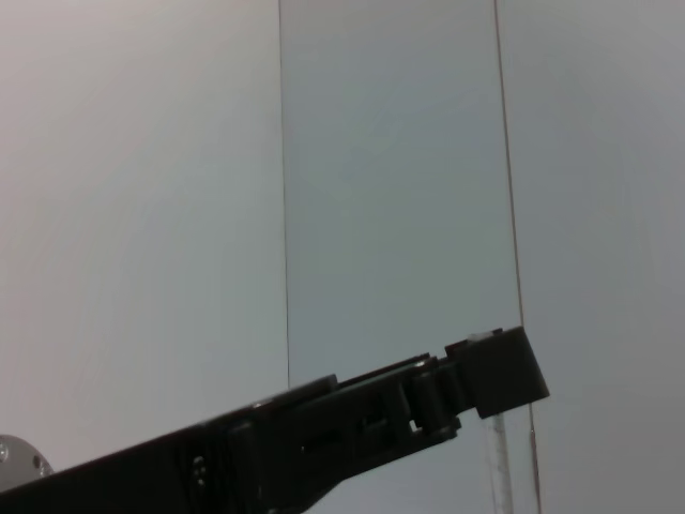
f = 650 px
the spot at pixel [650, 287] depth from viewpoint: 44 centimeters
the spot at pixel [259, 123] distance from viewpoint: 87 centimeters
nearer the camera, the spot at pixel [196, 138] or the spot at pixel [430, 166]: The spot at pixel [430, 166]
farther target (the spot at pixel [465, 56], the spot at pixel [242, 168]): The spot at pixel [242, 168]
